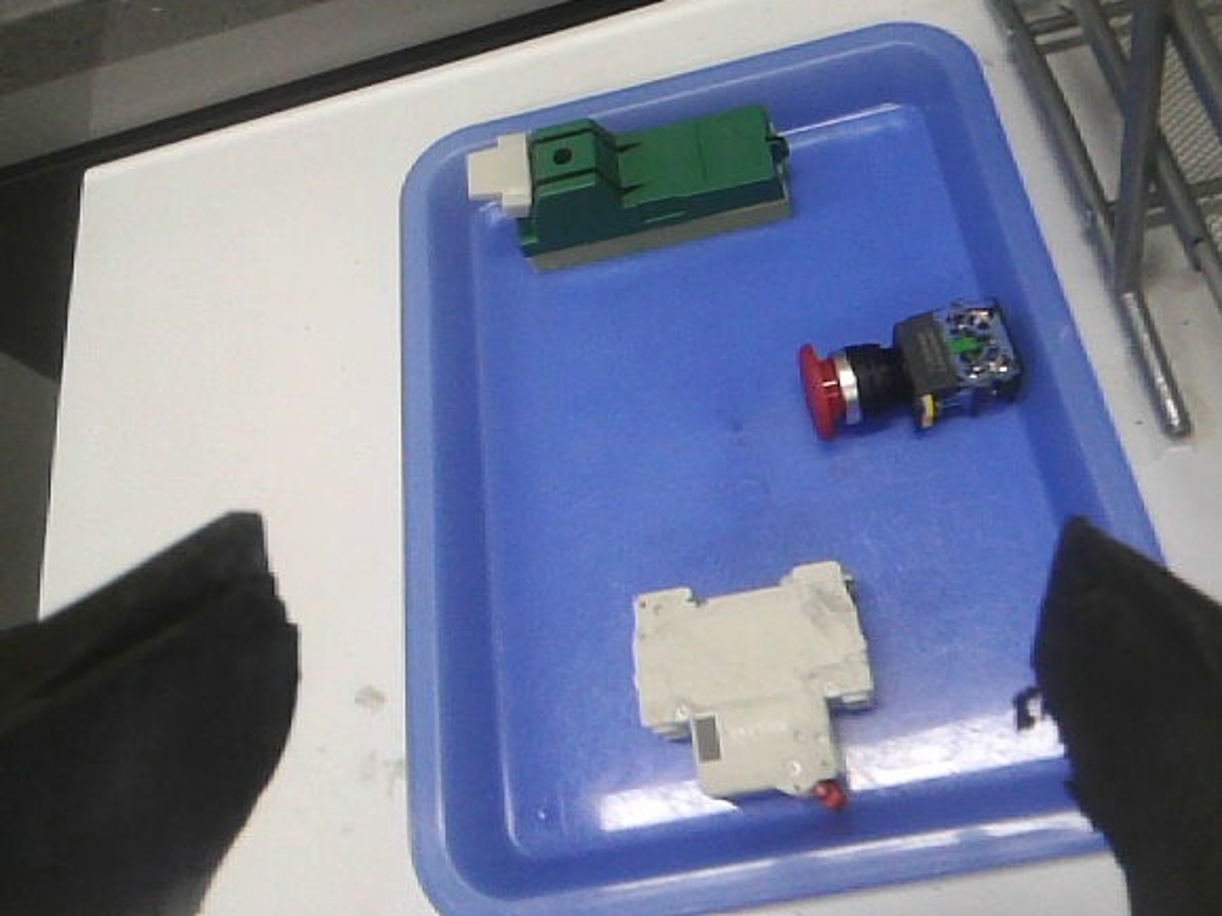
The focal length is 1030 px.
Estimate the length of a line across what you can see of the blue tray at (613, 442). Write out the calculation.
True size ≈ 25.5 cm
Opposite edges: (406, 530), (1106, 419)
Apparent size = √((1106 - 406)² + (530 - 419)²) = 709 px
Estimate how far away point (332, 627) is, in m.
0.414
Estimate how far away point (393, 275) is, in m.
0.486
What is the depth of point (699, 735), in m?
0.330
